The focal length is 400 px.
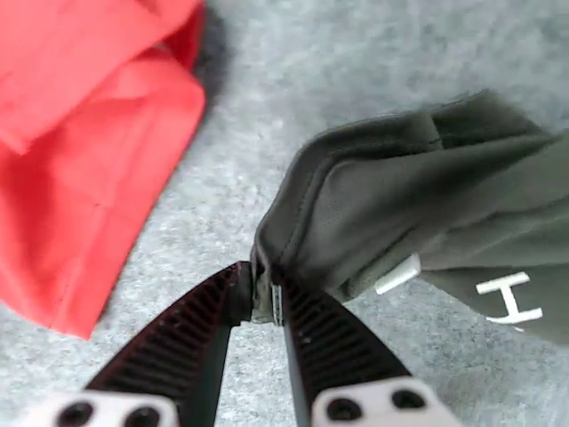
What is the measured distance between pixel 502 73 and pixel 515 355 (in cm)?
14.4

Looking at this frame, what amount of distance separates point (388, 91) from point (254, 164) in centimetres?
5.4

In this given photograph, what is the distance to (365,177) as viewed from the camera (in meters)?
0.145

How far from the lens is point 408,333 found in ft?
0.638

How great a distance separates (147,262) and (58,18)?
102 mm

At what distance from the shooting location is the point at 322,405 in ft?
0.234

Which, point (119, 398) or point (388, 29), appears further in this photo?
point (388, 29)

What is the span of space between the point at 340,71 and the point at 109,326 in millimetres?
152

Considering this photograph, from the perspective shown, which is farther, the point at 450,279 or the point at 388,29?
the point at 450,279

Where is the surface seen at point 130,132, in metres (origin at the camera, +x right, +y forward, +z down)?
(-0.048, 0.134, -0.025)

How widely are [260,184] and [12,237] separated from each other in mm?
93

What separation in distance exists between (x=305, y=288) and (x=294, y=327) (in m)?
0.017

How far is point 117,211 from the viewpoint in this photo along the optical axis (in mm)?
151

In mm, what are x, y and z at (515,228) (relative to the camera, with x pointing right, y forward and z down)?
(89, 150, 7)

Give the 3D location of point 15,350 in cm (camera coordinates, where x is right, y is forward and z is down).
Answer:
(-12.6, 19.7, 6.9)

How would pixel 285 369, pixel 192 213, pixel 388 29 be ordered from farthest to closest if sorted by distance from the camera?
pixel 285 369
pixel 192 213
pixel 388 29

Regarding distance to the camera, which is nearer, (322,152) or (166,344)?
(166,344)

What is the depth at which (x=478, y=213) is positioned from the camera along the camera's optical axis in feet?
0.493

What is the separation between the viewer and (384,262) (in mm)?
160

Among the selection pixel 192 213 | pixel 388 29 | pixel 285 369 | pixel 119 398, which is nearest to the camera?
pixel 119 398

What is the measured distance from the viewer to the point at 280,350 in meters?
0.199

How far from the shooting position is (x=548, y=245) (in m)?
0.152

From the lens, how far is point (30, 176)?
13.9 cm
